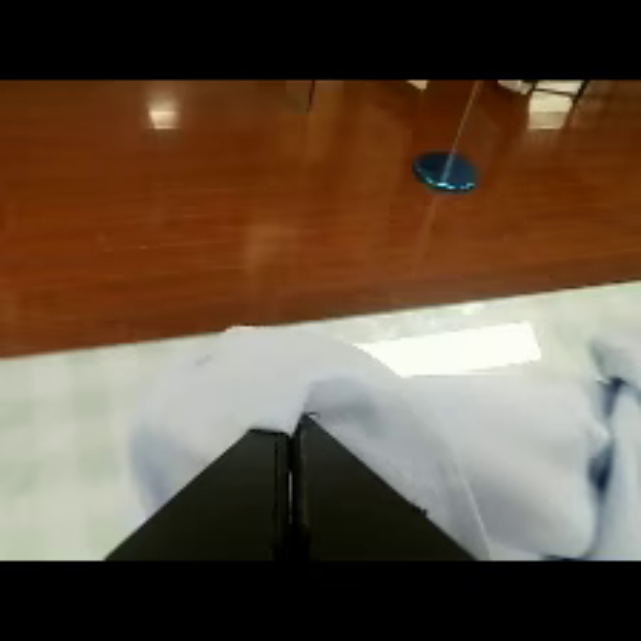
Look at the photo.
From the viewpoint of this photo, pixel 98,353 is 78 cm away.
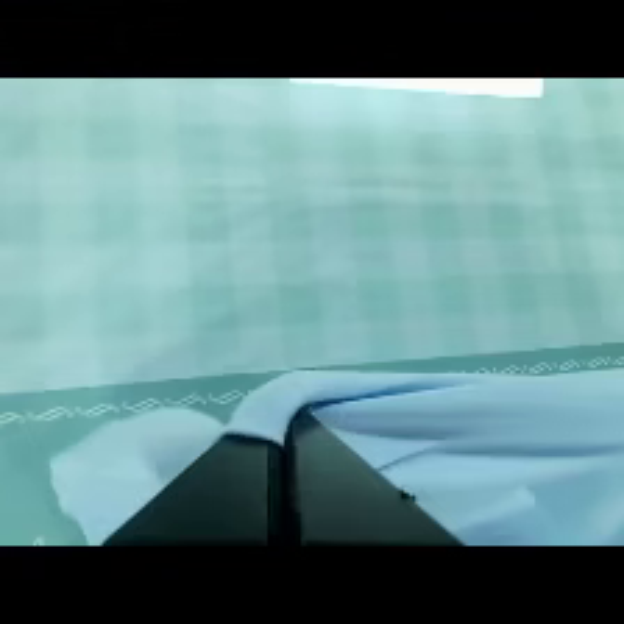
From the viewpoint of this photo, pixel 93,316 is 54 cm away.
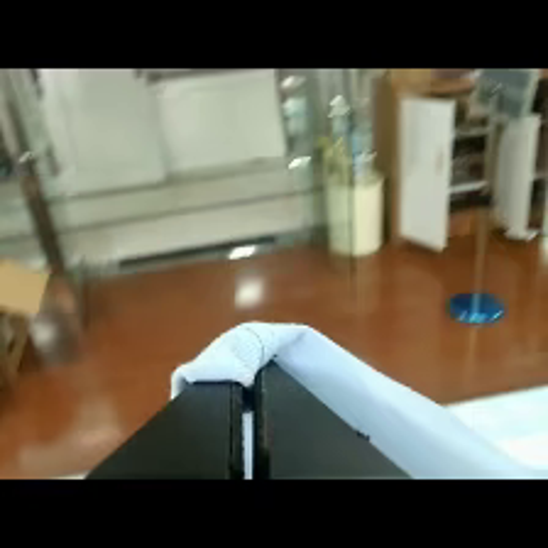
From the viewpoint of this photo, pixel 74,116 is 157 cm away.
